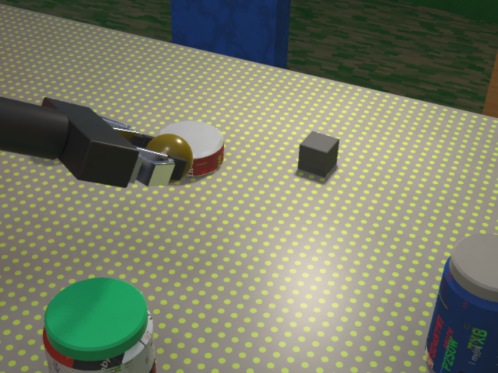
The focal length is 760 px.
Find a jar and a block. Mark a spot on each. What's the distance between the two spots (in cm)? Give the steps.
Jar: at (99, 329), depth ≈ 58.2 cm
Block: at (318, 154), depth ≈ 92.3 cm
Offset across the image ≈ 24.9 cm
Depth offset = 92.3 - 58.2 = 34.1 cm
Total distance = sqrt(offset across the image^2 + depth offset^2) = sqrt(24.9^2 + 34.1^2) = 42.2 cm
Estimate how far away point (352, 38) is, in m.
3.338
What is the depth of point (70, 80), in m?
1.122
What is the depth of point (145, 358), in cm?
60.2
